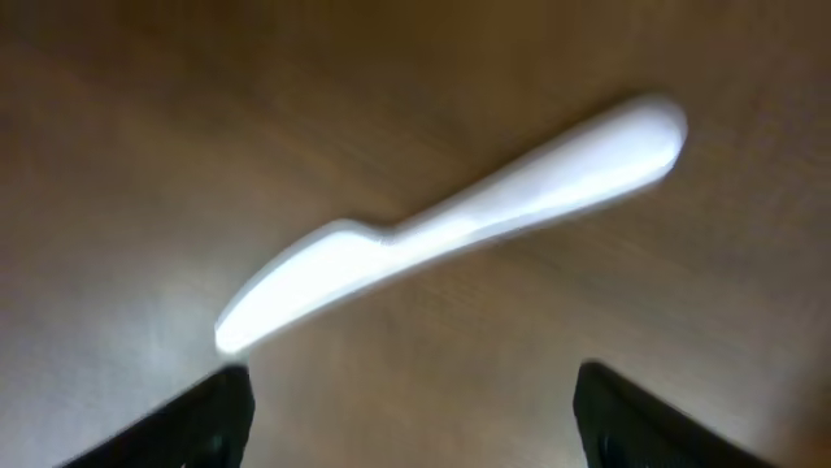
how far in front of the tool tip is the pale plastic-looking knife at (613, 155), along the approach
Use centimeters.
5.6 cm
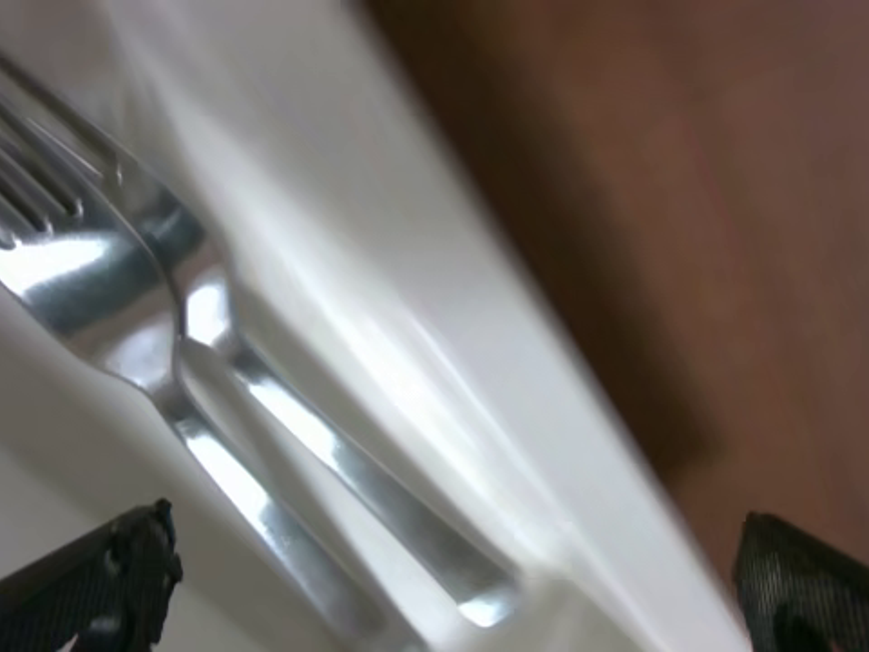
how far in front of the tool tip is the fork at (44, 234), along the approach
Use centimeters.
4.2 cm
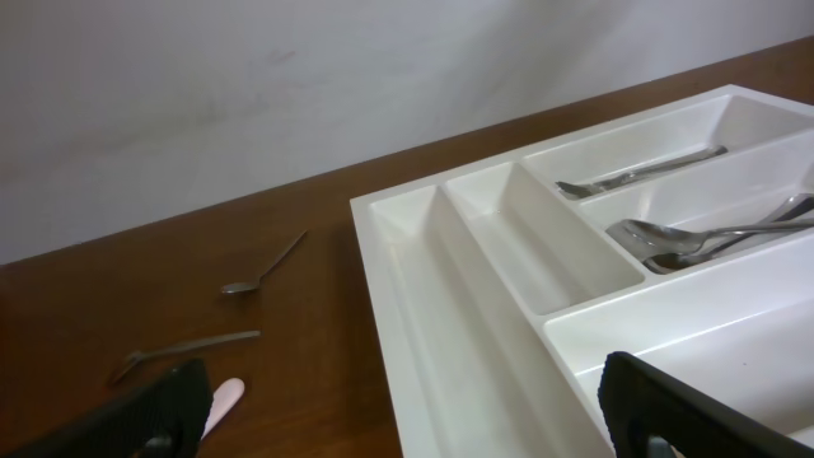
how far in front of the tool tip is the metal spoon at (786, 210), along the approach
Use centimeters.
24.6 cm
